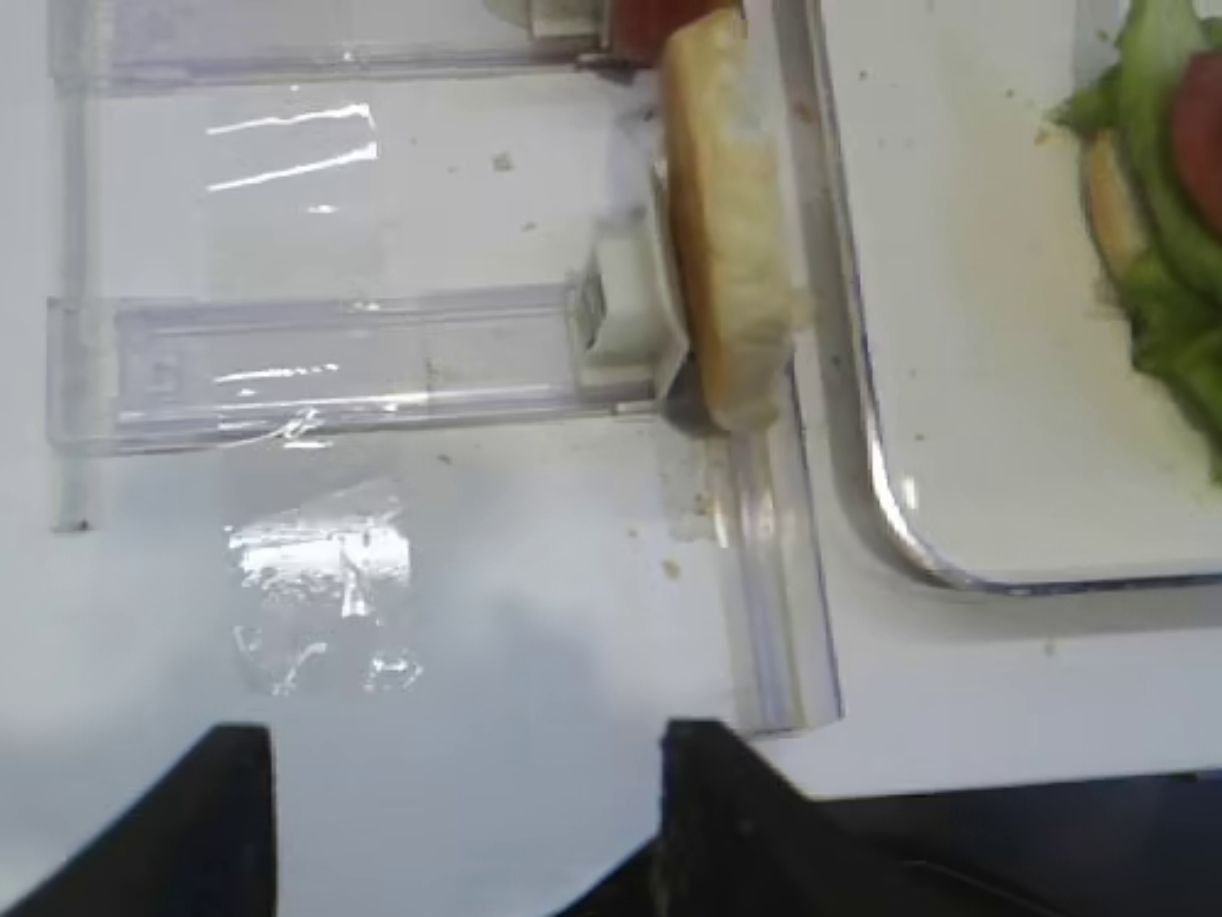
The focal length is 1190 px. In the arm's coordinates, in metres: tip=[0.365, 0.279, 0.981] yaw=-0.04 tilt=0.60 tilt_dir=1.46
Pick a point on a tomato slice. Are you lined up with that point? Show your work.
Tomato slice: pixel (1198, 177)
Spot straight below the gripper: (426, 806)
Error right in the image: about 0.185 m
Error up in the image: about 0.146 m
Image right, in the arm's axes = (cos(yaw), sin(yaw)) = (cos(-0.04), sin(-0.04)) = (0.999, -0.040)
Image up, in the arm's axes = (-sin(yaw), cos(yaw)) = (0.040, 0.999)
Move = error right * image right + error up * image up = 0.185 * (0.999, -0.040) + 0.146 * (0.040, 0.999) = (0.191, 0.138) m
Goal = tip + move = (0.365, 0.279) + (0.191, 0.138) = (0.556, 0.417) m
Length of the move = sqrt(0.191^2 + 0.138^2) = 0.236 m
Lined up (within 0.02 m)? 0.236 >= 0.02, so no
